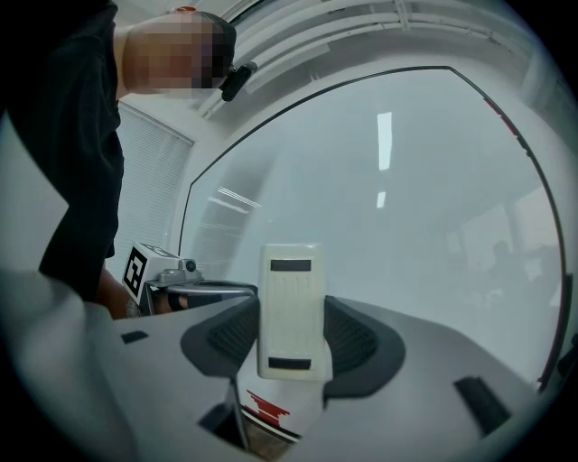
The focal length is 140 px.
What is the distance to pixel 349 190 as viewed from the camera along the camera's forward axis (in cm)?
21.2

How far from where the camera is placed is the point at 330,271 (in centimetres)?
20.6

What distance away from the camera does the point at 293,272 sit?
98 millimetres

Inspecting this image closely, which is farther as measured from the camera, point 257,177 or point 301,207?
point 257,177

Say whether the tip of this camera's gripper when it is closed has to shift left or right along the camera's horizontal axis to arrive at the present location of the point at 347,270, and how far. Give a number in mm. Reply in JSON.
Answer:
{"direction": "right", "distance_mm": 94}

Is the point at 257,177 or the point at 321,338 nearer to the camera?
the point at 321,338

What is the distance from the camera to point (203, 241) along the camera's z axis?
45.2 cm

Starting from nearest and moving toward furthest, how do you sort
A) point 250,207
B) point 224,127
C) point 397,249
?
point 397,249 < point 250,207 < point 224,127

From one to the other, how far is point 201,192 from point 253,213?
410mm

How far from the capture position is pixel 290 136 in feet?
1.030

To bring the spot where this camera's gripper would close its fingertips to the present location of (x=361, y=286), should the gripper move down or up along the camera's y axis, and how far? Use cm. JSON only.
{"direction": "down", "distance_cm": 3.1}

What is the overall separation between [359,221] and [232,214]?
12.94 inches

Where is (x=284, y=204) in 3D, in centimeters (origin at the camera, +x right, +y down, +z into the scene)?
(-1.2, -5.2, 28.1)

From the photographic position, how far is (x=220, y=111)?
1284mm

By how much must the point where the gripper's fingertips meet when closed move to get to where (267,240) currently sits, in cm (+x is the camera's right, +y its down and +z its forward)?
(-4.0, -2.9, 18.0)

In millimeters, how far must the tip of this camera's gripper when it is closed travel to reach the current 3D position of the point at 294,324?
27

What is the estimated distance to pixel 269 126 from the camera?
1.231ft

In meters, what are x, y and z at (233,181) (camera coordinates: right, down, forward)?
(-0.183, -0.154, 0.412)

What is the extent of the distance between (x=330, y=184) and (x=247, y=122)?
1.497 metres

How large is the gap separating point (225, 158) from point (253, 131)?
161 mm

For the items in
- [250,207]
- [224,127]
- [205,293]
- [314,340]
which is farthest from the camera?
[224,127]

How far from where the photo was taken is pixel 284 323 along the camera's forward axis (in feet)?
0.291

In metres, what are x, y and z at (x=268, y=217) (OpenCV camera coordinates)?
(-0.046, -0.025, 0.297)

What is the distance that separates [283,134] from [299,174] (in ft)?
0.524

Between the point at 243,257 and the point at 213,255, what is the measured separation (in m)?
0.151

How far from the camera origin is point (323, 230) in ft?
0.740

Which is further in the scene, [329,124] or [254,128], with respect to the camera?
[254,128]
